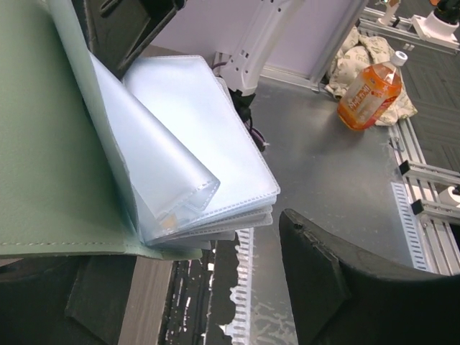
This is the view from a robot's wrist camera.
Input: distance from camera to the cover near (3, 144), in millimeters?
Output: 74 millimeters
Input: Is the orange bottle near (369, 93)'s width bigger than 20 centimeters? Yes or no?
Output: no
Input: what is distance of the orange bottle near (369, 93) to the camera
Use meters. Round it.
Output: 0.73 meters
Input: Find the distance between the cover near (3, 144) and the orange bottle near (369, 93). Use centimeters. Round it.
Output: 81 centimeters
